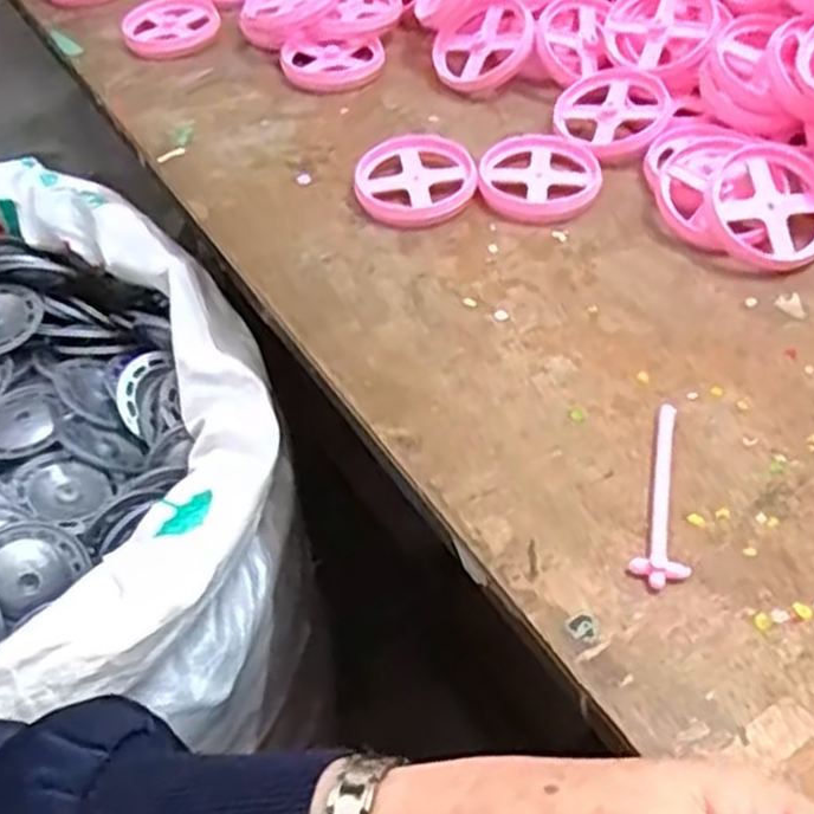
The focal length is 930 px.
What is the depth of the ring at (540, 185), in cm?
50.0
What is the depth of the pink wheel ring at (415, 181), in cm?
50.0
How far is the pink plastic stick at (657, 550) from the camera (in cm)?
36.6
